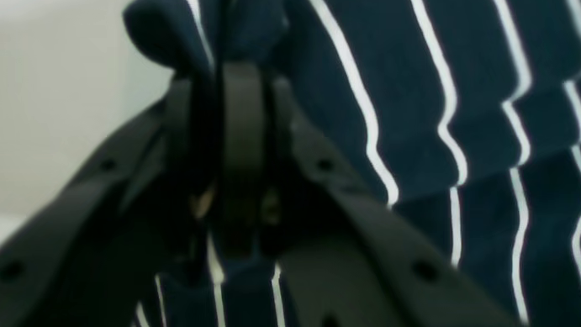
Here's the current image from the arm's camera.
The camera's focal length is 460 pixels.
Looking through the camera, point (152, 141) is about 3.6 in away.
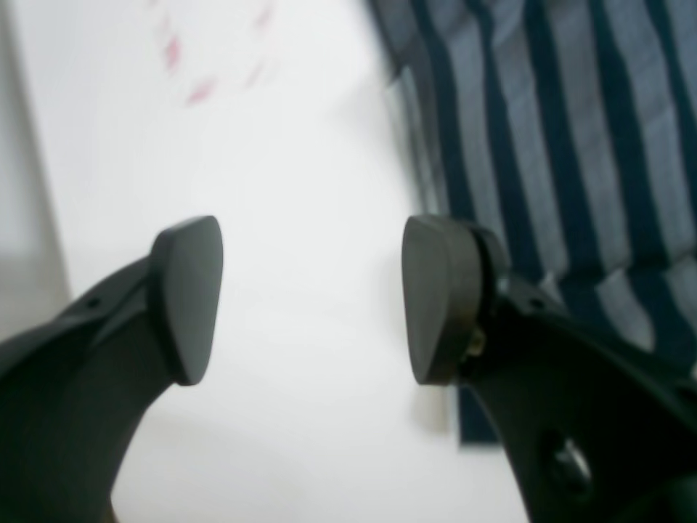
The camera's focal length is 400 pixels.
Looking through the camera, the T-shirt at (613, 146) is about 8.0 in away.
